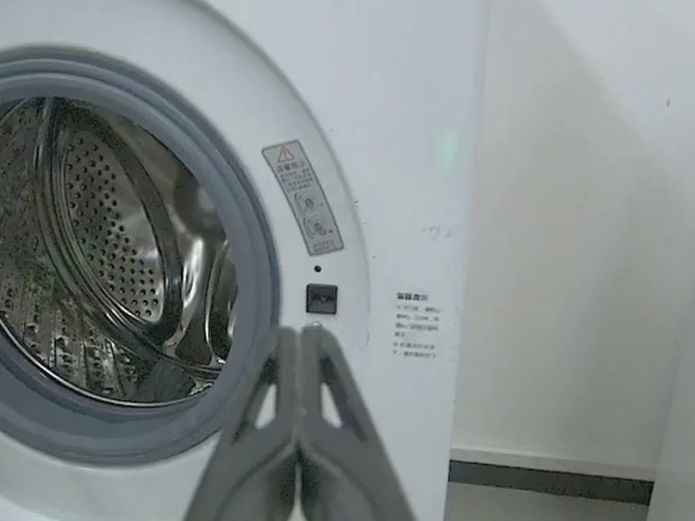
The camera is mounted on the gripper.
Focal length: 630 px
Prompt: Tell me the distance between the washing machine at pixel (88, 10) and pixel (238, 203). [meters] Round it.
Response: approx. 0.16 meters

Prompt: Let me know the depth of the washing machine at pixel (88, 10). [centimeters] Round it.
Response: approx. 42 centimeters

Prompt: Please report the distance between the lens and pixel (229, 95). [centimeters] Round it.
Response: approx. 42 centimeters

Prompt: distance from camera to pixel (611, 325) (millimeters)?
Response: approx. 923 millimeters

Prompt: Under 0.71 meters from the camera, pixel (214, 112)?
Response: yep

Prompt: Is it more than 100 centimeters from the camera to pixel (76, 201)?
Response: nope

